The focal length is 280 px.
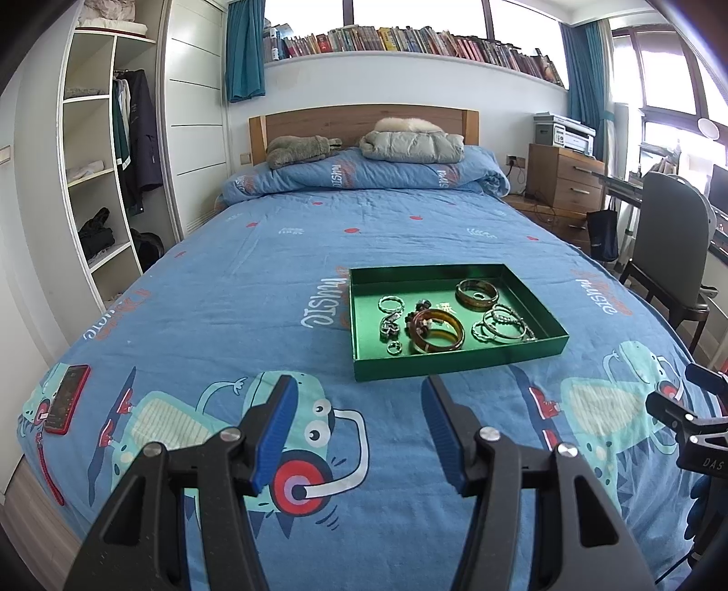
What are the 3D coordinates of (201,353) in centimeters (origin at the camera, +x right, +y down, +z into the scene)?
(-23.8, 7.0, 36.7)

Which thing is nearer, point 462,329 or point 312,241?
point 462,329

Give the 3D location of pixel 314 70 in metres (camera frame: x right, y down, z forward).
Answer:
(-0.313, -1.616, 1.385)

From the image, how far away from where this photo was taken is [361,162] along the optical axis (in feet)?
4.287

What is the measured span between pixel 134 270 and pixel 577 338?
5.340 feet

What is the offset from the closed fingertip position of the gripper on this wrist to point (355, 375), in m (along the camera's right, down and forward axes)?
(-0.005, 0.044, 0.183)

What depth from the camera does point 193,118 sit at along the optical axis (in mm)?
1185

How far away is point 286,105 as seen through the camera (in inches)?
59.87

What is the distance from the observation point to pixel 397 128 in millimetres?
1310

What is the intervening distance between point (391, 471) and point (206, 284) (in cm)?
52.6

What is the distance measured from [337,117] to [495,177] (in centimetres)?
107.0

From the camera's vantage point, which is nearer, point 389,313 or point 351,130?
point 389,313

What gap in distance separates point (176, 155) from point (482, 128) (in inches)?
77.99

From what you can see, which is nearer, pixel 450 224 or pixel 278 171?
pixel 450 224

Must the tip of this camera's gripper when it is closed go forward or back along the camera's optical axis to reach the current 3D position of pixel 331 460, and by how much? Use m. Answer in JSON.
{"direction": "forward", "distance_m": 0.113}

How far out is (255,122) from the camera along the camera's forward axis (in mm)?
1530

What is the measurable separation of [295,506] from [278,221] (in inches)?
34.20

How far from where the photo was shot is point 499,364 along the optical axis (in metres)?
0.322

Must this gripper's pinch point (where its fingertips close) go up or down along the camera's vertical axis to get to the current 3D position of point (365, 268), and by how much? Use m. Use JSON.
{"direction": "up", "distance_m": 0.100}

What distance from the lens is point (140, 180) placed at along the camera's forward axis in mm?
949

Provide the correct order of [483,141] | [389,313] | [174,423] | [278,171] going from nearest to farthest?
[174,423] < [389,313] < [278,171] < [483,141]

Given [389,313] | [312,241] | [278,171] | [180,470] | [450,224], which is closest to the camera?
[180,470]

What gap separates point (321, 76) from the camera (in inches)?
55.61

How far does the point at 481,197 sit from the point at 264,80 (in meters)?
1.616

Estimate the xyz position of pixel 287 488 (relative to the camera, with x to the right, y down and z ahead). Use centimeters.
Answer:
(-6.9, 17.1, 21.7)

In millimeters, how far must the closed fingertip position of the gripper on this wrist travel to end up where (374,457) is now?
161

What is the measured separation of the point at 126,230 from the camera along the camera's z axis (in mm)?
933
